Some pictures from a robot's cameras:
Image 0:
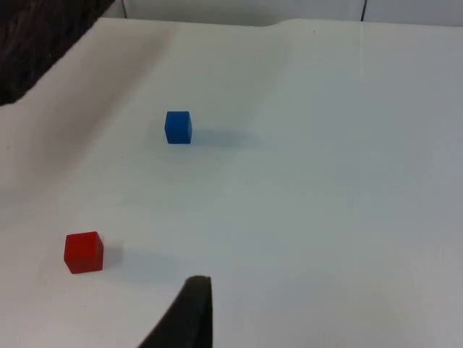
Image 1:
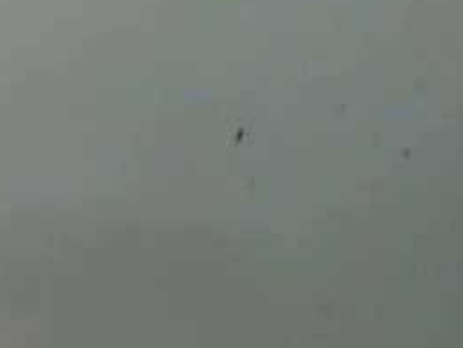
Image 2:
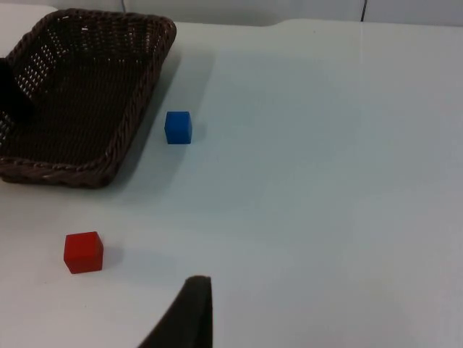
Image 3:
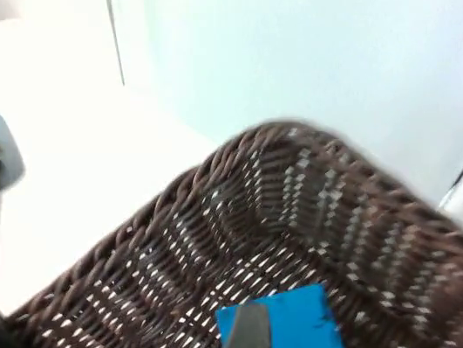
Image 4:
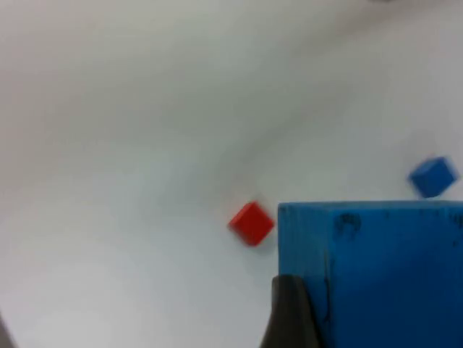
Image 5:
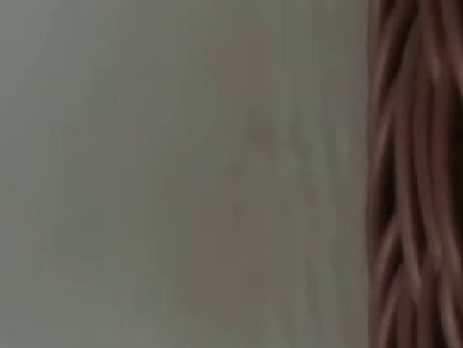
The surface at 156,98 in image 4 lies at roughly 41.4 cm from the camera.
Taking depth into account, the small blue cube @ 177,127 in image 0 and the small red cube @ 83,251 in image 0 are 18.6 cm apart.
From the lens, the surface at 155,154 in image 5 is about 16.3 cm away.
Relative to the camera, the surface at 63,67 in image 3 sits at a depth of 68.5 cm.
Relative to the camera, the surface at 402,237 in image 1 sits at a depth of 15.3 cm.
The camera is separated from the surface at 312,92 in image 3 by 47.3 cm.
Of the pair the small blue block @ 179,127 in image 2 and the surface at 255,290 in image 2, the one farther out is the small blue block @ 179,127 in image 2.
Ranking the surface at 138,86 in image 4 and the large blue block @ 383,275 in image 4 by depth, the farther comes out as the surface at 138,86 in image 4.
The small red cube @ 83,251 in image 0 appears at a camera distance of 42.1 cm.
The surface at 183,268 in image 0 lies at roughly 43.6 cm from the camera.
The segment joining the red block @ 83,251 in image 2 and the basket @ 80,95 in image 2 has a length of 26.6 cm.
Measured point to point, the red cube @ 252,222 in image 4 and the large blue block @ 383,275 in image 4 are 30.5 cm apart.
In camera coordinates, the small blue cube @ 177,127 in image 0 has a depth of 52.8 cm.
